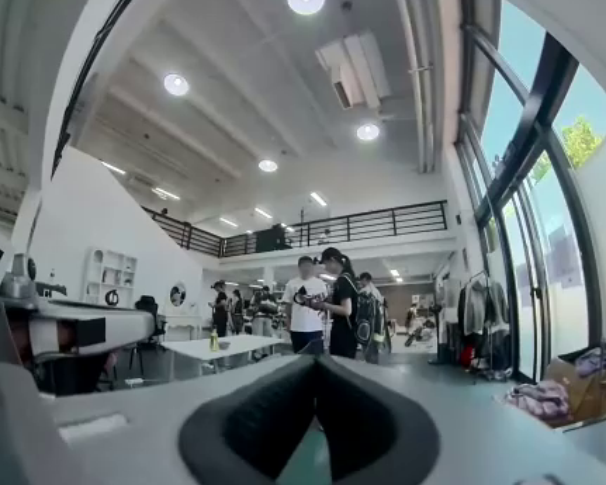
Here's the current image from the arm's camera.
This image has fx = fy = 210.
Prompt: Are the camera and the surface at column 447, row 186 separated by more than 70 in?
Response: yep

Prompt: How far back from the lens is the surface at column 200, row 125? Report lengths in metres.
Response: 5.44 m

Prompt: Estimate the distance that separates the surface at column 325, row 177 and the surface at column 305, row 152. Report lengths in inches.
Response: 40 in

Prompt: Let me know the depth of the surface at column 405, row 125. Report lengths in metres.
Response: 4.60 m

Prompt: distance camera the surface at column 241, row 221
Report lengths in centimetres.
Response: 731 cm

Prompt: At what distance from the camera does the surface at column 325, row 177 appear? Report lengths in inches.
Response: 249 in

